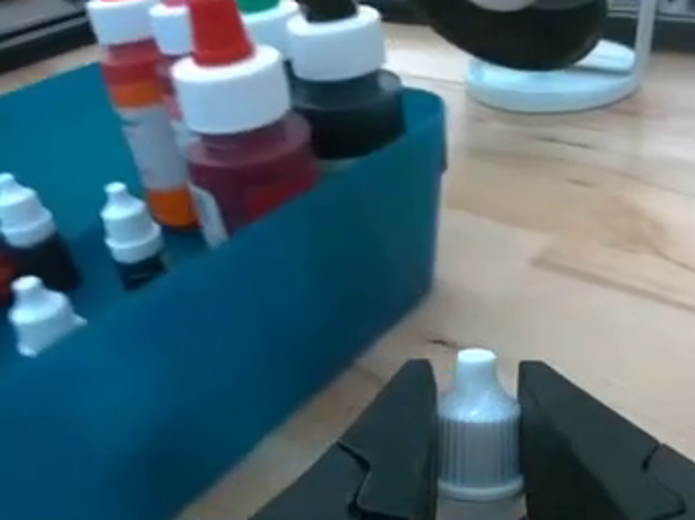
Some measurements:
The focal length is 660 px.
which is deeper the spot at pixel (x=481, y=181) or the white cap near (x=475, y=482)
[a] the spot at pixel (x=481, y=181)
[b] the white cap near (x=475, y=482)
[a]
How far is the spot at pixel (x=558, y=79) from me, looking through this camera?
[a] 17.1 cm
[b] 36.1 cm
[b]
Need depth of the spot at pixel (x=406, y=19) from the camera.
[a] 26.2 cm
[b] 6.1 cm
[c] 54.6 cm
[d] 12.6 cm
[c]
From the camera, how far is the spot at pixel (x=667, y=377)?
[a] 6.3 cm
[b] 10.8 cm
[c] 18.5 cm
[c]
is the spot at pixel (x=33, y=290) behind the spot at pixel (x=679, y=286) depth-wise
[a] No
[b] Yes
[a]
Report the depth value at the spot at pixel (x=542, y=332).
[a] 78.1 cm
[b] 11.0 cm
[c] 40.6 cm
[d] 21.1 cm
[d]
